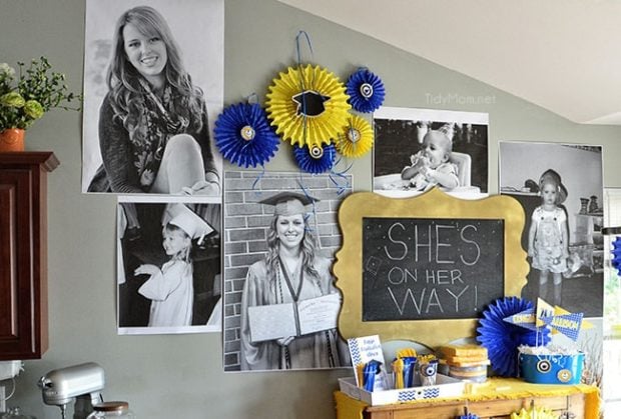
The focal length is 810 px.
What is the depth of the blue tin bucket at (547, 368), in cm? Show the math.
Opposite edges: (519, 369), (583, 368)
Actual span ≈ 30.3 cm
Span in pixels = √((583 - 519)² + (369 - 368)²) = 64 px
Distance = focal length × actual span / span in pixels = 810 × 30.3 / 64 = 383.5 cm
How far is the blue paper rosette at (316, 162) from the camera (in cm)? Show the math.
Opposite edges: (293, 156), (336, 156)
Actual span ≈ 20.3 cm
Span in pixels = 336 - 293 = 43 px
Distance = focal length × actual span / span in pixels = 810 × 20.3 / 43 = 382.4 cm
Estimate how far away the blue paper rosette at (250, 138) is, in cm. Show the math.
Opposite edges: (213, 137), (279, 138)
Actual span ≈ 30.0 cm
Span in pixels = √((279 - 213)² + (138 - 137)²) = 66 px
Distance = focal length × actual span / span in pixels = 810 × 30.0 / 66 = 368.2 cm
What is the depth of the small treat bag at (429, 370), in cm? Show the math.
Opposite edges: (428, 355), (428, 386)
Actual span ≈ 13.9 cm
Span in pixels = 386 - 355 = 31 px
Distance = focal length × actual span / span in pixels = 810 × 13.9 / 31 = 363.2 cm
